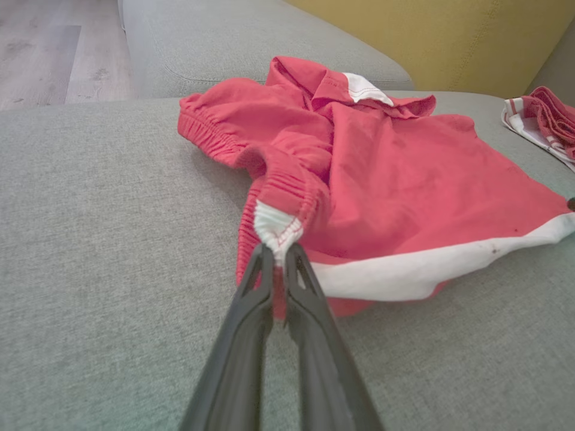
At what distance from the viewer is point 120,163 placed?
0.198m

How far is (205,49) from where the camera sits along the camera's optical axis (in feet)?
1.685

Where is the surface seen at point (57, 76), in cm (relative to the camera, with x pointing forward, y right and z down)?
(114.4, -92.9, -56.6)

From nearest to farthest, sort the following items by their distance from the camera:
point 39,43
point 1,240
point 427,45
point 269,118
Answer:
point 1,240 < point 269,118 < point 427,45 < point 39,43

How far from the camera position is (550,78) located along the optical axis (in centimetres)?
72.9

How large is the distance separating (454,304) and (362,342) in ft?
0.204

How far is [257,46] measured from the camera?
0.552 metres

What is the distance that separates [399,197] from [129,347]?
17.8 cm

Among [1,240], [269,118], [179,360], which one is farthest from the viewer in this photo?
[269,118]

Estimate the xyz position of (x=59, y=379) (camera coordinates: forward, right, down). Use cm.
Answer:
(10.3, -8.7, 6.2)

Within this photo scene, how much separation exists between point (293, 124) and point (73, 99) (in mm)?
1167

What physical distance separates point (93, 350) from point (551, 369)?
21.9 centimetres

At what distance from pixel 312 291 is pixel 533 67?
93.7cm

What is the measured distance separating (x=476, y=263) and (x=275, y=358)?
103 millimetres

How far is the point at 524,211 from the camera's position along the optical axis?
221 mm

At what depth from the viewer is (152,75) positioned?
0.531 m

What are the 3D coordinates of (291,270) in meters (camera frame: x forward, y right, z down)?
(0.088, 0.001, 0.017)

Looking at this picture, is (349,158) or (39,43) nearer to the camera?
(349,158)

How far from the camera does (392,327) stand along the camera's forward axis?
5.65 inches

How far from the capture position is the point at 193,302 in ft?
0.437

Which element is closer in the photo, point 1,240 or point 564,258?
point 1,240

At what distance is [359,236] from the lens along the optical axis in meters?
0.144

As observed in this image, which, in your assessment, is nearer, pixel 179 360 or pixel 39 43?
pixel 179 360
